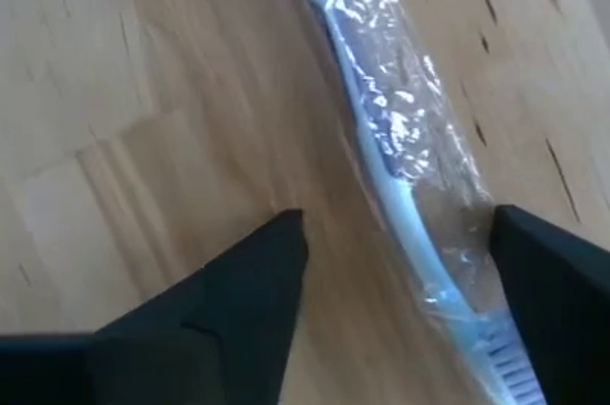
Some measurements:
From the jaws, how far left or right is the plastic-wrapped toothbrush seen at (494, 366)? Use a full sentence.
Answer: Measured left/right from the fingertips, the plastic-wrapped toothbrush seen at (494, 366) sits 0.6 in to the right.
